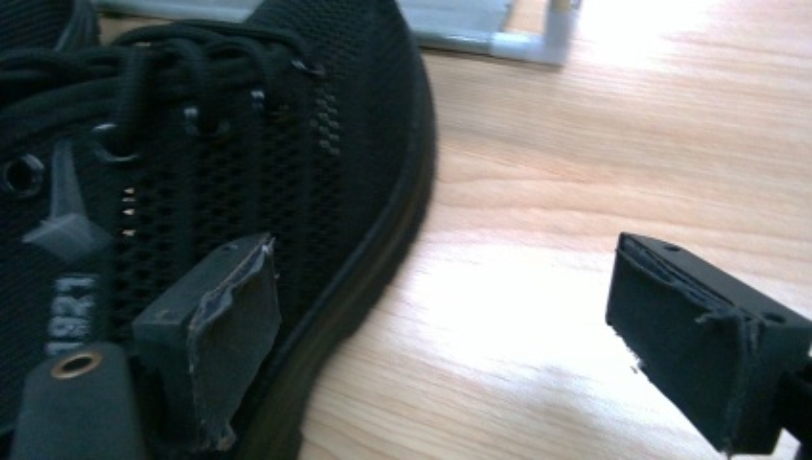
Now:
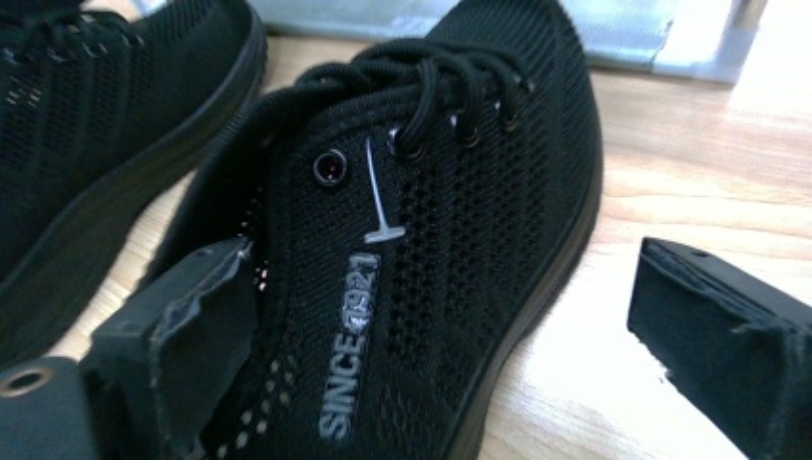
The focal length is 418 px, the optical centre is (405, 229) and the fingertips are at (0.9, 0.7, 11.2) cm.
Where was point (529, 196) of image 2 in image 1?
[316, 191]
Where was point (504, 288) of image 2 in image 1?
[285, 293]
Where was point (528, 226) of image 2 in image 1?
[316, 224]
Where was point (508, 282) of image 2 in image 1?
[290, 287]
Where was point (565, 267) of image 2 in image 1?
[386, 261]
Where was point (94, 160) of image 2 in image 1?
out of view
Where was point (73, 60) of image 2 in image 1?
out of view
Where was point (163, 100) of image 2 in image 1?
out of view
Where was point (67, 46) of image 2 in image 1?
out of view
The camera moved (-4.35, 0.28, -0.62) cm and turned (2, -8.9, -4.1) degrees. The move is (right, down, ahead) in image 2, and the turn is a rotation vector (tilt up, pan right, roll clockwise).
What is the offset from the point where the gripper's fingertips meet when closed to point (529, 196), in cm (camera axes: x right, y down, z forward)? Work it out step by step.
In image 1: (316, 191)
Lens distortion: small
Corrected for the turn = (316, 191) rotated by (-2, 8.9, 4.1) degrees = (385, 202)
Parallax in x = 385 - 529 = -144 px
Pixels from centre = 385 - 405 = -20 px
Depth = (focal length · move right - pixels from centre · move ahead) / parallax = (418 · (-4.35) - (-20) · (-0.62)) / (-144) = (-1818.3 - 12.4) / (-144) = -1830.7 / (-144) = 12.7 cm
Right of the camera = (x - centre x) · depth / focal length = (529 - 405) · 12.7 / 418 = 3.8 cm
Down from the camera = (y - centre y) · depth / focal length = (196 - 229) · 12.7 / 418 = -1.0 cm
From the fingertips = (right, down, depth) - fingertips = (3.8, -1.0, 12.7) - (0.9, 0.7, 11.2) = (2.9, -1.7, 1.5) cm
Is that point where the fingertips would close? no
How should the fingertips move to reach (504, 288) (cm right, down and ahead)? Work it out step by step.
In image 1: (285, 293)
Lens distortion: small
Corrected for the turn = (285, 293) rotated by (-2, 8.9, 4.1) degrees = (348, 299)
Parallax in x = 348 - 504 = -156 px
Pixels from centre = 348 - 405 = -57 px
Depth = (focal length · move right - pixels from centre · move ahead) / parallax = (418 · (-4.35) - (-57) · (-0.62)) / (-156) = (-1818.3 - 35.34) / (-156) = -1853.64 / (-156) = 11.9 cm
Right of the camera = (x - centre x) · depth / focal length = (504 - 405) · 11.9 / 418 = 2.8 cm
Down from the camera = (y - centre y) · depth / focal length = (288 - 229) · 11.9 / 418 = 1.7 cm
From the fingertips = (right, down, depth) - fingertips = (2.8, 1.7, 11.9) - (0.9, 0.7, 11.2) = (1.9, 1.0, 0.7) cm
Is that point where the fingertips would close? maybe
